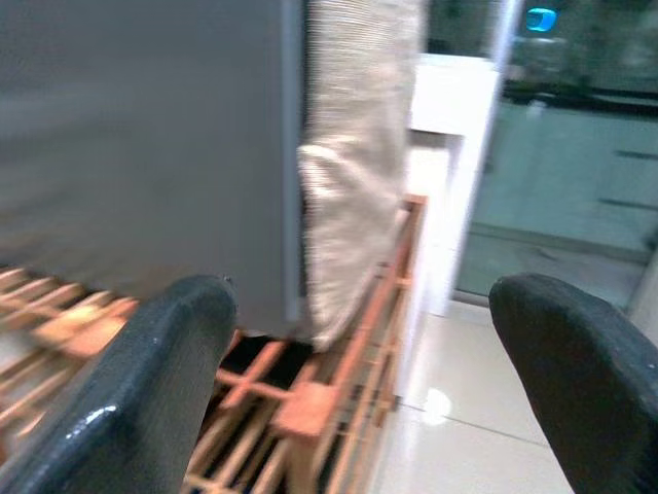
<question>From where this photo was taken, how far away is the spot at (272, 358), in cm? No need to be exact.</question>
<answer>36 cm</answer>
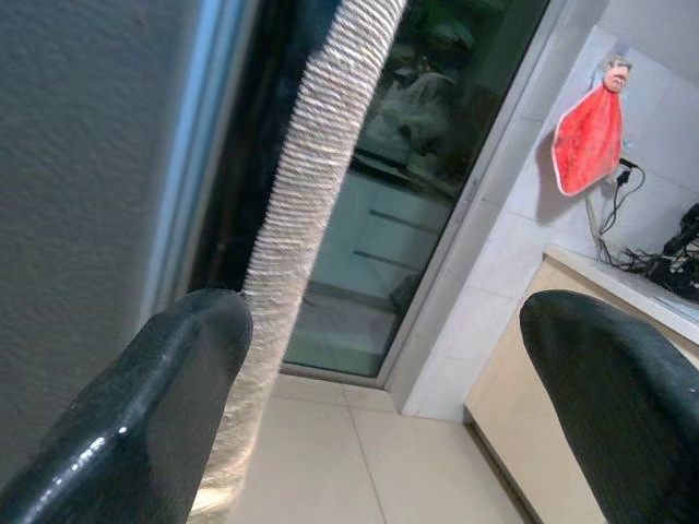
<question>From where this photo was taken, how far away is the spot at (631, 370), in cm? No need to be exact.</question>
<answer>7 cm</answer>
